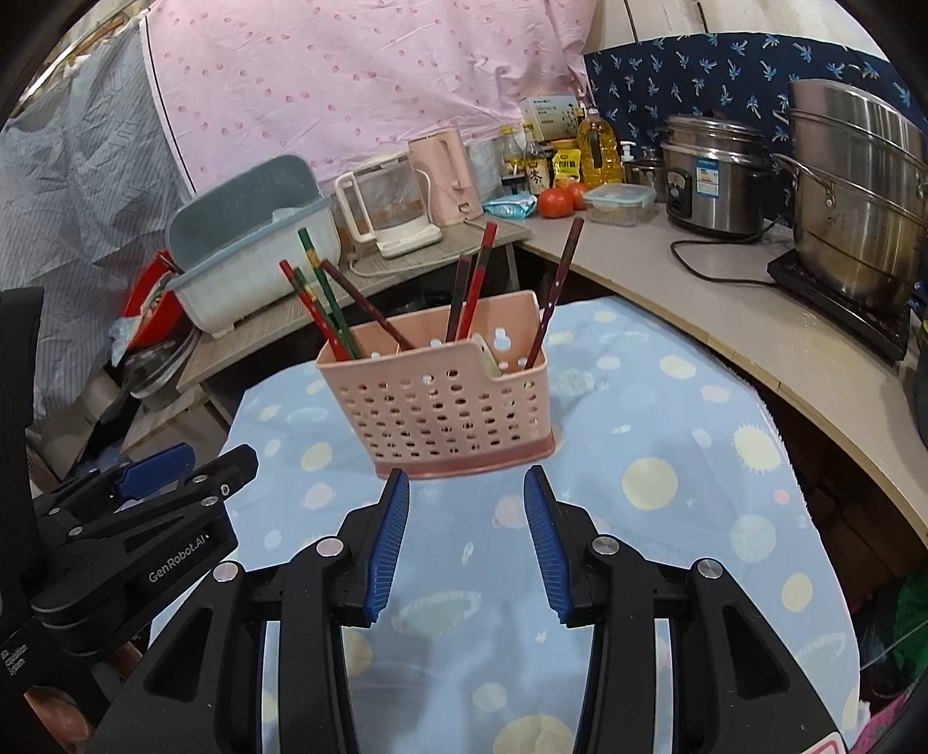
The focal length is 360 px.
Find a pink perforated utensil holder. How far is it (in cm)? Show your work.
Pixel: (427, 409)
Endpoints: (344, 413), (546, 372)
Size in pixels = √((546 - 344)² + (413 - 372)²) = 206 px
True size ≈ 18.0 cm
Depth = focal length · true size / size in pixels = 360 · 18.0 / 206 = 31.5 cm
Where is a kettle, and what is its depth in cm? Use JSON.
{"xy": [439, 155], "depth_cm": 71.4}
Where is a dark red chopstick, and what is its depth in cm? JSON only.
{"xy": [578, 223], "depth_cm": 26.3}
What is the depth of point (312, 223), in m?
0.627
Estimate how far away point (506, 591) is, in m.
0.250
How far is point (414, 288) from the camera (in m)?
0.845
